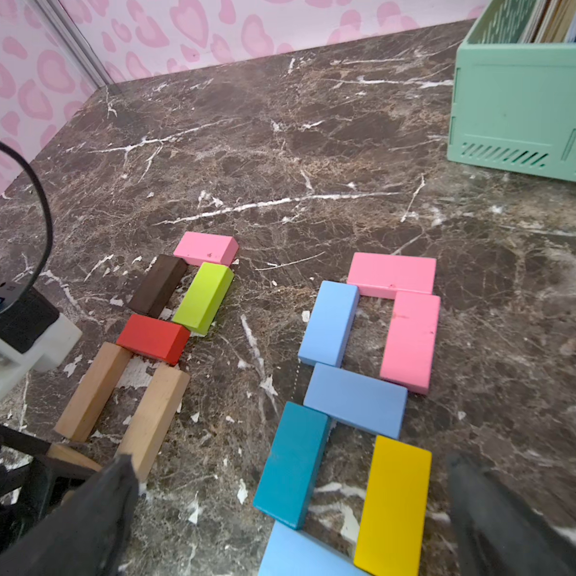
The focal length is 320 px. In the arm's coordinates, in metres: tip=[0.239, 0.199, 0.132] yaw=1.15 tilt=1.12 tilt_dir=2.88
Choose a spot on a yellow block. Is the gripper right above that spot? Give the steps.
Yellow block: pixel (390, 536)
Where the gripper would land: (355, 506)
Gap right in the picture ≈ 0.019 m
Gap up in the picture ≈ -0.013 m
Picture right, in the arm's axes = (cos(yaw), sin(yaw)) = (cos(1.15), sin(1.15)) = (0.408, 0.913)
Picture up, in the arm's axes = (-sin(yaw), cos(yaw)) = (-0.913, 0.408)
Move = gap right × picture right + gap up × picture up = 0.019 × (0.408, 0.913) + (-0.013) × (-0.913, 0.408) = (0.020, 0.012) m
Goal = tip + move = (0.239, 0.199) + (0.020, 0.012) = (0.259, 0.211) m
Length of the move = √(0.020² + 0.012²) = 0.023 m
Lined up (within 0.02 m)? 0.023 ≥ 0.02, so no
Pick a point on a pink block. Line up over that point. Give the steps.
Pink block: pixel (415, 313)
Where the gripper would land: (355, 506)
Gap right in the picture ≈ 0.055 m
Gap up in the picture ≈ 0.101 m
Picture right, in the arm's axes = (cos(yaw), sin(yaw)) = (cos(1.15), sin(1.15)) = (0.408, 0.913)
Picture up, in the arm's axes = (-sin(yaw), cos(yaw)) = (-0.913, 0.408)
Move = gap right × picture right + gap up × picture up = 0.055 × (0.408, 0.913) + 0.101 × (-0.913, 0.408) = (-0.070, 0.091) m
Goal = tip + move = (0.239, 0.199) + (-0.070, 0.091) = (0.169, 0.290) m
Length of the move = √((-0.070)² + 0.091²) = 0.115 m
Lined up before the move (within 0.02 m)? 0.115 ≥ 0.02, so no
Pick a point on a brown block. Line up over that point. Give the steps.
Brown block: pixel (77, 423)
Where the gripper would land: (355, 506)
Gap right in the picture ≈ -0.216 m
Gap up in the picture ≈ 0.056 m
Picture right, in the arm's axes = (cos(yaw), sin(yaw)) = (cos(1.15), sin(1.15)) = (0.408, 0.913)
Picture up, in the arm's axes = (-sin(yaw), cos(yaw)) = (-0.913, 0.408)
Move = gap right × picture right + gap up × picture up = -0.216 × (0.408, 0.913) + 0.056 × (-0.913, 0.408) = (-0.139, -0.174) m
Goal = tip + move = (0.239, 0.199) + (-0.139, -0.174) = (0.100, 0.025) m
Length of the move = √((-0.139)² + (-0.174)²) = 0.223 m
Lined up before the move (within 0.02 m)? 0.223 ≥ 0.02, so no
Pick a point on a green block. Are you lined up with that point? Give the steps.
Green block: pixel (195, 315)
Where the gripper would land: (355, 506)
Gap right in the picture ≈ -0.119 m
Gap up in the picture ≈ 0.132 m
Picture right, in the arm's axes = (cos(yaw), sin(yaw)) = (cos(1.15), sin(1.15)) = (0.408, 0.913)
Picture up, in the arm's axes = (-sin(yaw), cos(yaw)) = (-0.913, 0.408)
Move = gap right × picture right + gap up × picture up = -0.119 × (0.408, 0.913) + 0.132 × (-0.913, 0.408) = (-0.169, -0.055) m
Goal = tip + move = (0.239, 0.199) + (-0.169, -0.055) = (0.070, 0.144) m
Length of the move = √((-0.169)² + (-0.055)²) = 0.178 m
Lined up (within 0.02 m)? 0.178 ≥ 0.02, so no
